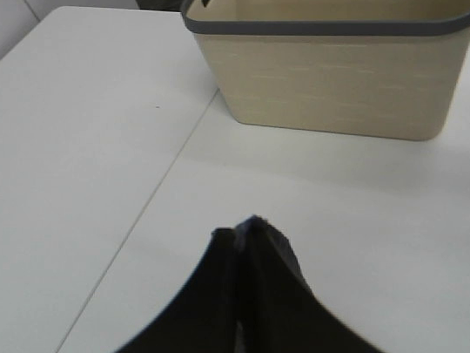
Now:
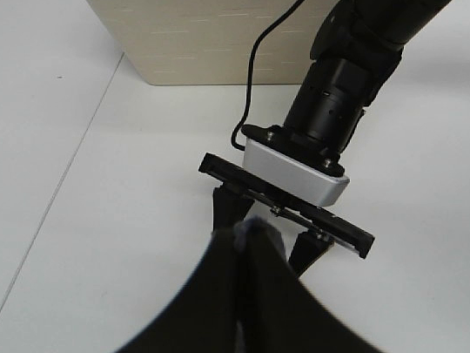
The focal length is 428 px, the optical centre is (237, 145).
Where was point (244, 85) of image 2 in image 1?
[331, 133]
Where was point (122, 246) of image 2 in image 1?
hidden
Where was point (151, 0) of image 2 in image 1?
[257, 47]
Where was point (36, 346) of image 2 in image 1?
out of view
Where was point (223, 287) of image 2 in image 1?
on the gripper
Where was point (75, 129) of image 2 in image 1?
[165, 157]
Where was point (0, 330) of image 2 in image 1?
[77, 341]
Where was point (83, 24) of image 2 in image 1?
[183, 60]
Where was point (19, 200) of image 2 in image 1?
[108, 218]
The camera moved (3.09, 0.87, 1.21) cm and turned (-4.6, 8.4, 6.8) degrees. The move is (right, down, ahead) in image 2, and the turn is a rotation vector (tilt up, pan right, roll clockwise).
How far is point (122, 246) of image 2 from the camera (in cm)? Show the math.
Same point in image 1: hidden, so can't triangulate
Estimated depth ≈ 53.8 cm
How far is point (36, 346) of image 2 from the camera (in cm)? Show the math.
Same point in image 1: out of view, so can't triangulate
Estimated depth ≈ 49.4 cm
